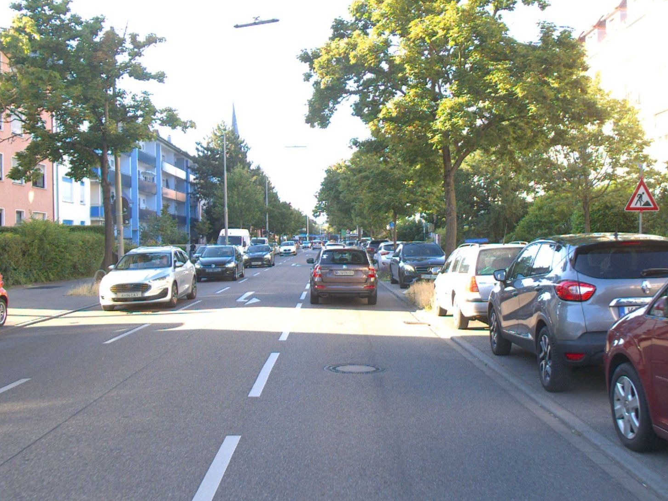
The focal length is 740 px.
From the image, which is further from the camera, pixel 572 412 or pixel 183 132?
pixel 183 132

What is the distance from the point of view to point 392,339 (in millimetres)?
12193

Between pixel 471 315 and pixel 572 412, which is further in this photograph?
pixel 471 315

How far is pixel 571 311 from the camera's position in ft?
24.0

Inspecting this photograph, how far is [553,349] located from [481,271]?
5.38m

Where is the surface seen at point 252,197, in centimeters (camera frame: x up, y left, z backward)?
(415, 676, -6165)

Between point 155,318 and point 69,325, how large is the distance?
71.0 inches

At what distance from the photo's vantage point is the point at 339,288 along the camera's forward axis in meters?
17.9

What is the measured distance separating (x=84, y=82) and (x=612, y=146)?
17895 mm

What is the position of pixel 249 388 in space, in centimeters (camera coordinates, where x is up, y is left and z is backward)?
(-141, 90, -798)

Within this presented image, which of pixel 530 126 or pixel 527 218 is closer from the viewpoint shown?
pixel 530 126

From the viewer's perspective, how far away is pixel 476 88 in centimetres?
1605

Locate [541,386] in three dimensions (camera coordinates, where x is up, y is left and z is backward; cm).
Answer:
(-138, -221, -792)

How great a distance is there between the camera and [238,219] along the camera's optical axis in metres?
63.8

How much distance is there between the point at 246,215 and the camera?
61.8 metres

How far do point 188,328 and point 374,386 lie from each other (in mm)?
6428

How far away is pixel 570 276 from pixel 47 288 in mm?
24447

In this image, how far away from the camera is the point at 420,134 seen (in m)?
17.5

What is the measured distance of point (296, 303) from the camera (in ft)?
63.8

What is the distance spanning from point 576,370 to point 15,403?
5.66 m

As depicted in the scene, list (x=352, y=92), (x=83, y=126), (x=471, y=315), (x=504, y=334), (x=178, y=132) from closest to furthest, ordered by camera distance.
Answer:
(x=504, y=334)
(x=471, y=315)
(x=352, y=92)
(x=83, y=126)
(x=178, y=132)

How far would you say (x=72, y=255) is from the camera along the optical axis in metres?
31.3

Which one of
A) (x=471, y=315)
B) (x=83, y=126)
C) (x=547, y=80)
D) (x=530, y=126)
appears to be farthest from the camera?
(x=83, y=126)
